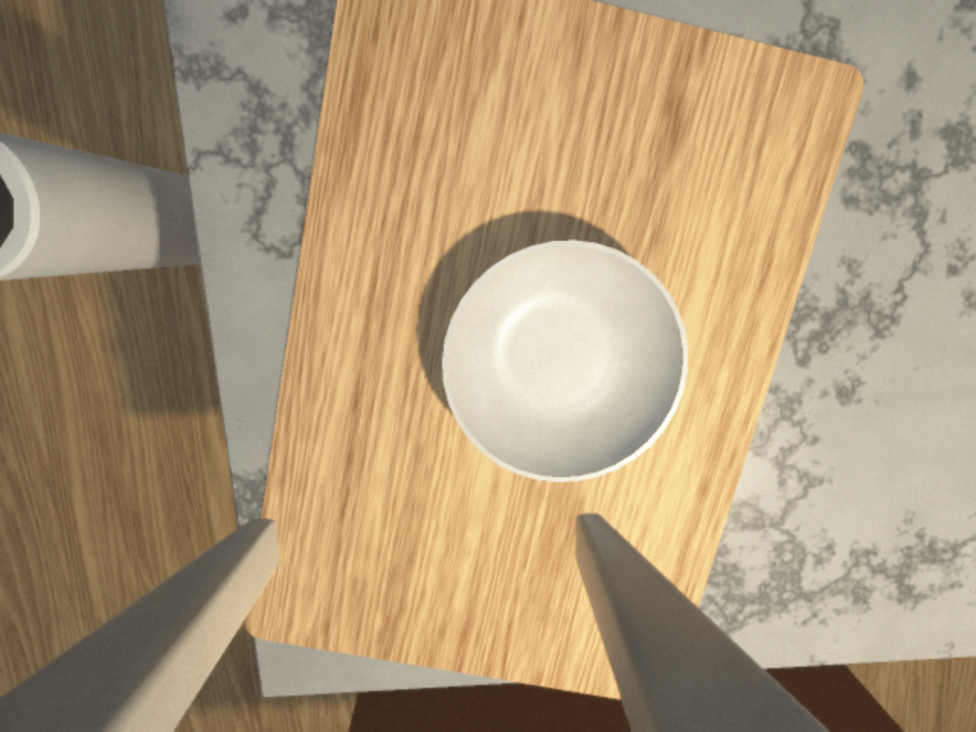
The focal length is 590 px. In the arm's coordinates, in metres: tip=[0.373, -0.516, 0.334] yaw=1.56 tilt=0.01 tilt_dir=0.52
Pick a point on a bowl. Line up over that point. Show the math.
Bowl: at (565, 360)
Where the gripper would land: (456, 346)
Offset right in the picture ≈ 0.070 m
Offset up in the picture ≈ -0.013 m
Picture right, in the arm's axes = (cos(yaw), sin(yaw)) = (cos(1.56), sin(1.56)) = (0.011, 1.000)
Picture up, in the arm's axes = (-sin(yaw), cos(yaw)) = (-1.000, 0.011)
Move = offset right * picture right + offset up * picture up = 0.070 * (0.011, 1.000) + (-0.013) * (-1.000, 0.011) = (0.014, 0.070) m
Target = tip + move = (0.373, -0.516) + (0.014, 0.070) = (0.387, -0.446) m
Length of the move = sqrt(0.014^2 + 0.070^2) = 0.071 m
Already lined up (within 0.02 m)? 0.071 >= 0.02, so no
